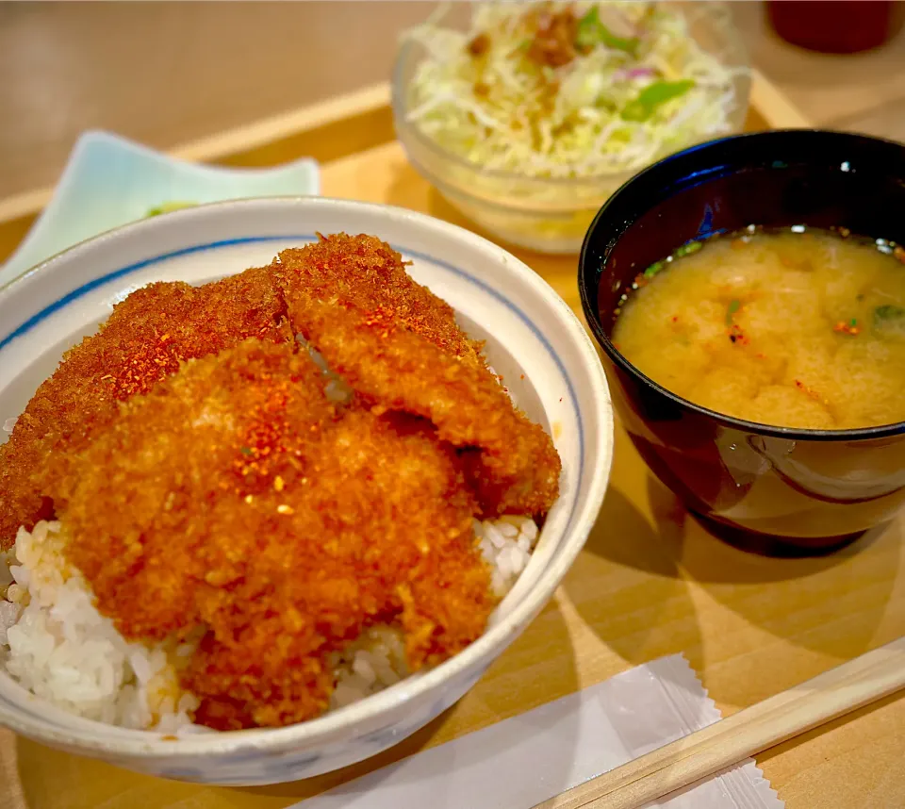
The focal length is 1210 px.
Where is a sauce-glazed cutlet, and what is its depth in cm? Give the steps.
Pixel: (273, 529)
Edges: (58, 480), (488, 589)
Apparent size = √((488 − 58)² + (589 − 480)²) = 444 px
True size ≈ 9.0 cm
Depth = focal length × true size ÷ apparent size = 1210 × 9.0 ÷ 444 = 24.5 cm
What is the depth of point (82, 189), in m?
0.41
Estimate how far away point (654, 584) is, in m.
0.30
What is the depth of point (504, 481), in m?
0.26
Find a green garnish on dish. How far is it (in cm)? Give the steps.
Pixel: (654, 98)
Edges: (622, 116), (691, 79)
Apparent size = √((691 − 622)² + (116 − 79)²) = 78 px
True size ≈ 2.6 cm
Depth = focal length × true size ÷ apparent size = 1210 × 2.6 ÷ 78 = 40.3 cm
